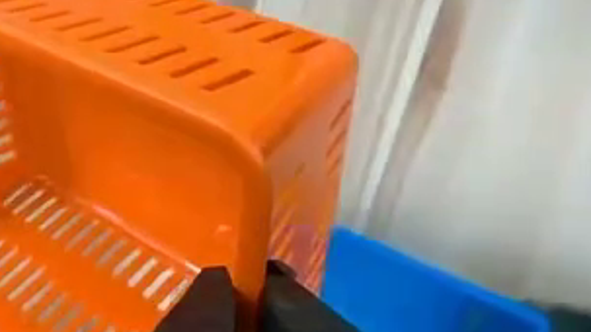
Guess how far pixel x=404, y=227 is from the lens. Use centimetres. Just the number.
=> 35.0
Report the depth value at pixel x=123, y=10. Use centimetres. Just the number.
=> 12.4
Is pixel x=291, y=331 nearer than 20 cm to the camera or not?
=> Yep.
Which is closer to where the photo was taken from, pixel x=94, y=264 or pixel x=529, y=4?
=> pixel x=94, y=264
Report the depth value at pixel x=112, y=139. Use centimetres. Just the number.
=> 17.6
Could you estimate how far pixel x=12, y=299 is from the camera in centimetres? Just the number.
=> 16.3
